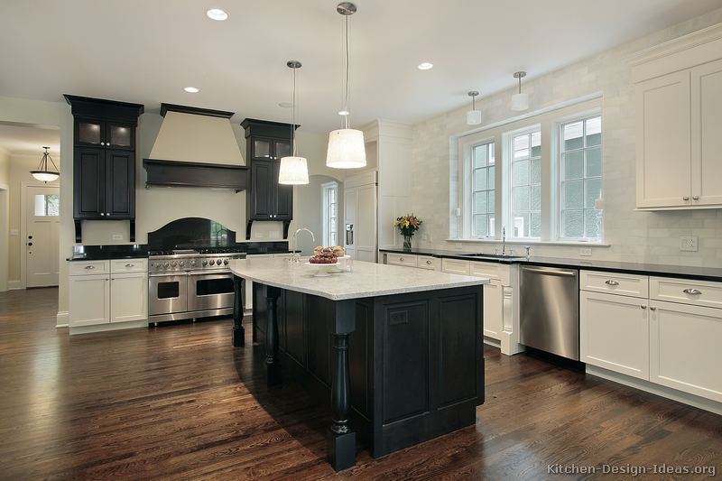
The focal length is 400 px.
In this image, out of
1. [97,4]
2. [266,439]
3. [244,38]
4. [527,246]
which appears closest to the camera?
[266,439]

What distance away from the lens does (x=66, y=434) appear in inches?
97.7

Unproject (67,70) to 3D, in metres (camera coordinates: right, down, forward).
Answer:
(-3.08, -1.78, 4.24)

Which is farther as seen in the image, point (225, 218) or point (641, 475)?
point (225, 218)

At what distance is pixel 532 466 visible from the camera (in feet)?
6.93

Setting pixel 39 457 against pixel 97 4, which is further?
pixel 97 4

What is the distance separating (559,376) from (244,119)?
5298 mm

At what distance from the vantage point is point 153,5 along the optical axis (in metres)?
3.03

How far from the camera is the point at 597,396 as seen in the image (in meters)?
3.01

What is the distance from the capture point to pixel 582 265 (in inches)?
136

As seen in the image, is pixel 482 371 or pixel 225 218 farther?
pixel 225 218

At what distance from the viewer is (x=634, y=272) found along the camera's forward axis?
3059 mm

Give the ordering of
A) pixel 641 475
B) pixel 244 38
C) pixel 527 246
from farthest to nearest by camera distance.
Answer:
pixel 527 246 > pixel 244 38 > pixel 641 475

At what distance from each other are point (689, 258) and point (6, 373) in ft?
19.3

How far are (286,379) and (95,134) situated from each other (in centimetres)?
415

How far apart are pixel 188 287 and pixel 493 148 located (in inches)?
178

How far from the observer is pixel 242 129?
640 cm

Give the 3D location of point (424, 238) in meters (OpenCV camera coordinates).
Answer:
(0.99, -0.03, 6.26)

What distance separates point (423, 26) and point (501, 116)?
201cm

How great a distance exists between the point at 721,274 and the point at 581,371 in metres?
1.35

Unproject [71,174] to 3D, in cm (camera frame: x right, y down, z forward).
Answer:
(-383, -87, 534)

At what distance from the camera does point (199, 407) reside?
9.50ft

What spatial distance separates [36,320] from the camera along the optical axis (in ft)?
18.8
